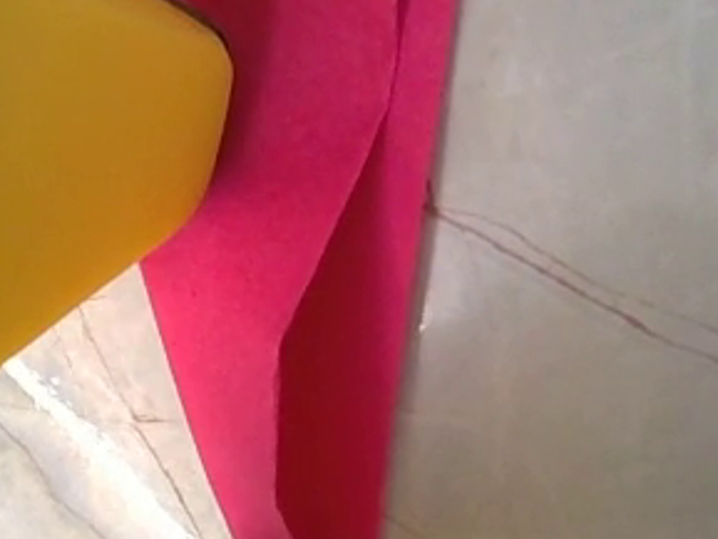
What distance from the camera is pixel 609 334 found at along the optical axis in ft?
0.241

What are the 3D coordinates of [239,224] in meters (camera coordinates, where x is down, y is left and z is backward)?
(-0.004, 0.010, -0.082)

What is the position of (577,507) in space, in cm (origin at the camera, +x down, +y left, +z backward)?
(1.9, -1.7, -7.8)

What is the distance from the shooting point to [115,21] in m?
0.060

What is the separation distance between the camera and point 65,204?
63 millimetres

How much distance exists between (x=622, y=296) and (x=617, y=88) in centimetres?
1.5

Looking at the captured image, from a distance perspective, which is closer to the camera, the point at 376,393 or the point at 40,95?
the point at 40,95

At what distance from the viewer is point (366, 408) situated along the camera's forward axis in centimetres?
8.3

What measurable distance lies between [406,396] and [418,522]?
0.039ft

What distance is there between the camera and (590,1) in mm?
68

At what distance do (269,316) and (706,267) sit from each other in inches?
1.35

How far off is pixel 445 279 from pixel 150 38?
30 mm

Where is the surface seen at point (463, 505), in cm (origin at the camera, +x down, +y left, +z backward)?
(2.0, -0.8, -8.3)

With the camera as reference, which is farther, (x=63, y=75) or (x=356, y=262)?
(x=356, y=262)

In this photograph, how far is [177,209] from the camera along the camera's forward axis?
0.252ft

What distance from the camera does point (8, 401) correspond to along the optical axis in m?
0.105

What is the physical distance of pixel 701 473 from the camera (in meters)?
0.073

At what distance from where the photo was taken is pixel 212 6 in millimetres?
78

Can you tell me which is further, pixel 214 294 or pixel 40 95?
pixel 214 294

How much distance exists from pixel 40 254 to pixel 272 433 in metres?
0.032
